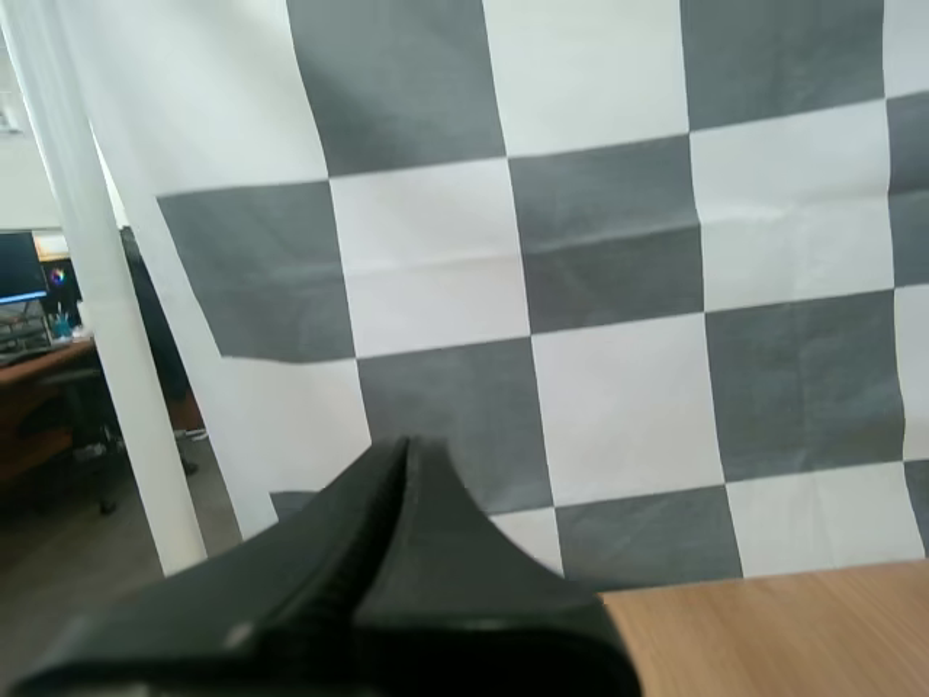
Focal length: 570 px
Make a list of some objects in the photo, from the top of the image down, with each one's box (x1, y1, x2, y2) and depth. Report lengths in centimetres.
- white pole: [0, 0, 206, 574], 44.6 cm
- checkered cloth: [61, 0, 929, 588], 49.4 cm
- computer monitor: [0, 231, 48, 305], 283.0 cm
- wooden desk: [0, 340, 96, 389], 232.7 cm
- keyboard: [0, 343, 68, 367], 237.5 cm
- wooden desk: [604, 561, 929, 697], 41.9 cm

